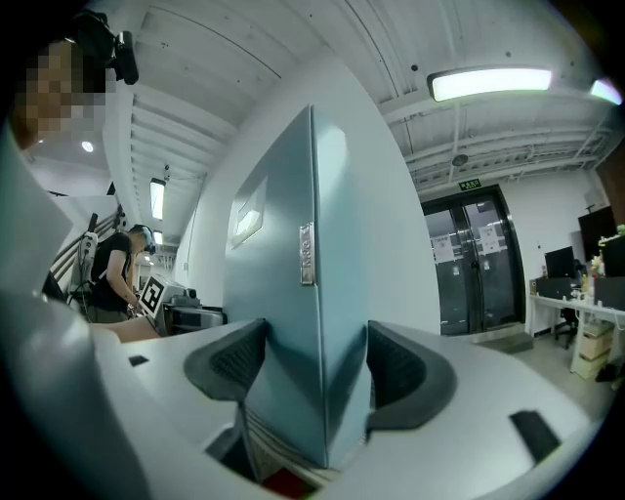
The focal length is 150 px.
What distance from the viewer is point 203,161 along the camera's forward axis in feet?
4.944

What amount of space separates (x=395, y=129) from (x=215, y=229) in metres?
1.978

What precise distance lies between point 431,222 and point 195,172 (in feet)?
13.271

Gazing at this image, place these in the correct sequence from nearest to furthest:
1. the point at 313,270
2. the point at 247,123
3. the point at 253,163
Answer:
the point at 313,270
the point at 253,163
the point at 247,123

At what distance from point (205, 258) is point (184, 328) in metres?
0.805

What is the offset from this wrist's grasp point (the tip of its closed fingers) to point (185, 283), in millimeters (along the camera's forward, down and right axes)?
(1356, 392, -1566)

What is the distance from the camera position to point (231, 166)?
79.4 cm

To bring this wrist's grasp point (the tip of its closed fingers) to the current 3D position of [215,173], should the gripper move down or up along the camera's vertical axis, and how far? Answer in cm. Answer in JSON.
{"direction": "up", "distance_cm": 79.1}

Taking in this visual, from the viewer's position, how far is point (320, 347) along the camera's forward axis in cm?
7.7

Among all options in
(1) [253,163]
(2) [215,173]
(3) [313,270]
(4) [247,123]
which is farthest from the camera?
(2) [215,173]

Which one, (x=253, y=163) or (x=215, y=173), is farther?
(x=215, y=173)

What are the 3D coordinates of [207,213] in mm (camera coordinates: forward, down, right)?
(1021, -278, -839)

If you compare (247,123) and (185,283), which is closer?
(247,123)

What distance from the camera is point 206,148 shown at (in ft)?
4.393

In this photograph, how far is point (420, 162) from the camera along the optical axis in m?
1.530

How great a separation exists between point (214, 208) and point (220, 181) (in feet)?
0.792

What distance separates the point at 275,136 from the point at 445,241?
10.079ft

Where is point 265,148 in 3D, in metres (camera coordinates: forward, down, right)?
(0.505, -0.393, -0.186)

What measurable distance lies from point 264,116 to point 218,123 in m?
0.689

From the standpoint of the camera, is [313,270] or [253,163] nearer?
[313,270]

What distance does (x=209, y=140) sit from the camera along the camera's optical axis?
1239 millimetres

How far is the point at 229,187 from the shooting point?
0.718 meters

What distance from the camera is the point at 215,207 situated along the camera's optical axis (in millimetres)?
858

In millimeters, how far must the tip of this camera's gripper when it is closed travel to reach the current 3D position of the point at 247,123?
1362

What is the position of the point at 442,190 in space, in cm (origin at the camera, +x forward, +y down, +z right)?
(210.3, -106.4, 244.2)

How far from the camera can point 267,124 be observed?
0.576 metres
